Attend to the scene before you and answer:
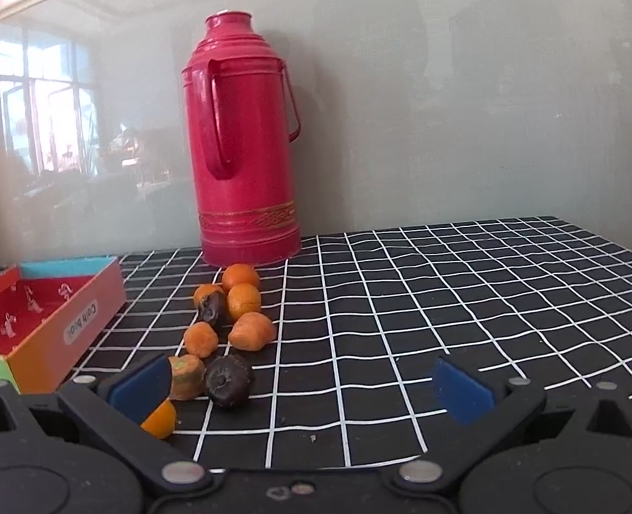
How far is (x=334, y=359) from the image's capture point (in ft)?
1.035

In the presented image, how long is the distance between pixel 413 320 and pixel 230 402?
7.47 inches

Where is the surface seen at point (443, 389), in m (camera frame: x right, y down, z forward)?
(0.040, 0.041, 0.118)

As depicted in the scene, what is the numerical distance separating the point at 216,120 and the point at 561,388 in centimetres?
45.9

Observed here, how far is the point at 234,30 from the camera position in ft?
1.575

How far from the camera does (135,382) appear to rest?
0.099 meters

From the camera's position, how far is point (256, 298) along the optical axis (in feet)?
1.247

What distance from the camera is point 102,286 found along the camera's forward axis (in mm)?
391

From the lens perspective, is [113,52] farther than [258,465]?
Yes

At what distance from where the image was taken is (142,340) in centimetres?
36.2

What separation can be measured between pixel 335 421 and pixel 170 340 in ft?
0.632

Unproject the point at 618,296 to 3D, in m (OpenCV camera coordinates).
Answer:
(0.334, 0.042, 0.350)

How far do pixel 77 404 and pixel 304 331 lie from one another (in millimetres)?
301

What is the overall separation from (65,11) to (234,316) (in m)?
0.677

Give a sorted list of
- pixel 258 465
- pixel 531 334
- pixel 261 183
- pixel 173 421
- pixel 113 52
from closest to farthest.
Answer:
pixel 258 465
pixel 173 421
pixel 531 334
pixel 261 183
pixel 113 52

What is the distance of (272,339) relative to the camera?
346 mm

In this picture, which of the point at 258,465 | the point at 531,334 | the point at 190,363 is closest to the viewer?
the point at 258,465

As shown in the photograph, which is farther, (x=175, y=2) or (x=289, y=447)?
(x=175, y=2)

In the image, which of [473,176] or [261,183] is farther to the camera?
[473,176]

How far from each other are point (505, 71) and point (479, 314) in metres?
0.508

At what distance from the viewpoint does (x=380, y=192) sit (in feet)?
2.217

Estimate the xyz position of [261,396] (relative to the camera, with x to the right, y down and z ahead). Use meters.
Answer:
(-0.039, 0.100, 0.276)

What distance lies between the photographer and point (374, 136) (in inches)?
25.57
